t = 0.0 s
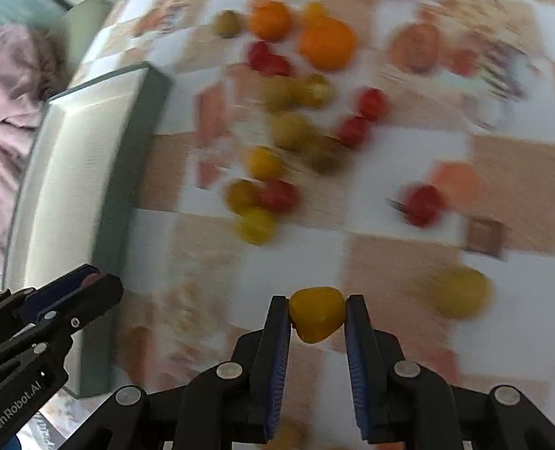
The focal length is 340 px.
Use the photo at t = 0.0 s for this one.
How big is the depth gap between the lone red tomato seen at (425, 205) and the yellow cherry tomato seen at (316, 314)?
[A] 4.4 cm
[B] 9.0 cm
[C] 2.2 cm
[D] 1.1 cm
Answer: A
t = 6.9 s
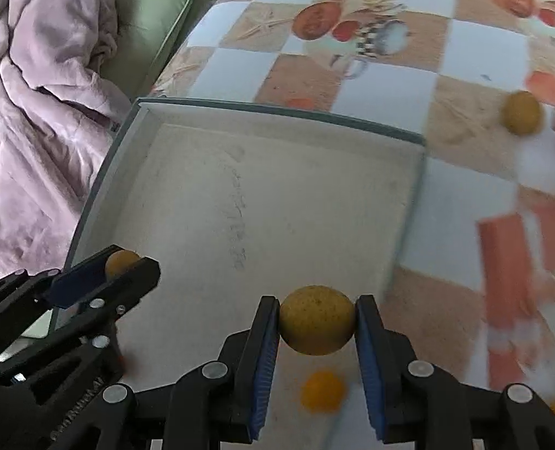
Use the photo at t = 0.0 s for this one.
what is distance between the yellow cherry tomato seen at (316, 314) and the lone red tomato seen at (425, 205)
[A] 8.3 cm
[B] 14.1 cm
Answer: A
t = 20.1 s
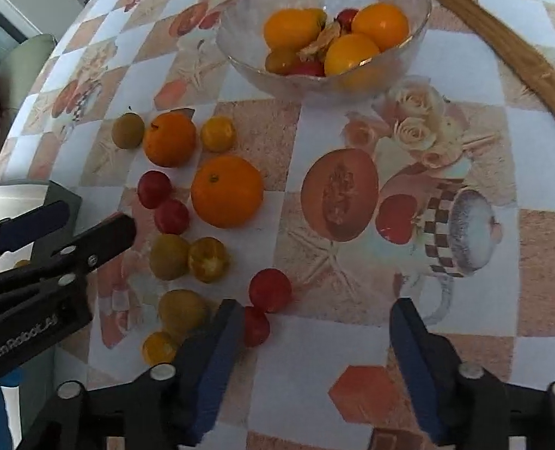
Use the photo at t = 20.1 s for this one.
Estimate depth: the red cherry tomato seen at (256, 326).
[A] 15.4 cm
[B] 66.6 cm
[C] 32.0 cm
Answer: A
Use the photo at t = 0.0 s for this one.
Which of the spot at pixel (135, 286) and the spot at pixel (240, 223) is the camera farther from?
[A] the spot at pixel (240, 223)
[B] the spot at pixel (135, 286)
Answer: B
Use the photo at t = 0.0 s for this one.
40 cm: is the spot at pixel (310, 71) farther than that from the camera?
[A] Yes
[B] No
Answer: B
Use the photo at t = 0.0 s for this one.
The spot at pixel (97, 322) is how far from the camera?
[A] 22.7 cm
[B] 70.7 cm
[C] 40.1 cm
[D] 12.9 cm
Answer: A
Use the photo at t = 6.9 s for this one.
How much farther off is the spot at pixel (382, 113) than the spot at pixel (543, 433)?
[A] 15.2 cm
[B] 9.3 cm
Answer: A
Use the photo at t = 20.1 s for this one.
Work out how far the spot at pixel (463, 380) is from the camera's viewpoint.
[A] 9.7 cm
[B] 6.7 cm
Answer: B
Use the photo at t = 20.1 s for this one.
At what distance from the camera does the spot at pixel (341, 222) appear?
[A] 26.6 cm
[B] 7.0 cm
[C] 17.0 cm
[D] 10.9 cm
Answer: C
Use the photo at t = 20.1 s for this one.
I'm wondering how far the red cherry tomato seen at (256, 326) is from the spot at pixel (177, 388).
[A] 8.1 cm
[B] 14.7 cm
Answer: A
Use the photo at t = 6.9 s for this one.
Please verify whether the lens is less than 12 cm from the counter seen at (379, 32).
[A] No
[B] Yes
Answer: A
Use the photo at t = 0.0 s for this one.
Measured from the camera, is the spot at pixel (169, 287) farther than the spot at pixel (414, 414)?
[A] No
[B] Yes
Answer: B
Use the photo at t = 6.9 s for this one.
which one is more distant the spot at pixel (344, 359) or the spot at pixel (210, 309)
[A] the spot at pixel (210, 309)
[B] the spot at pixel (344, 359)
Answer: A
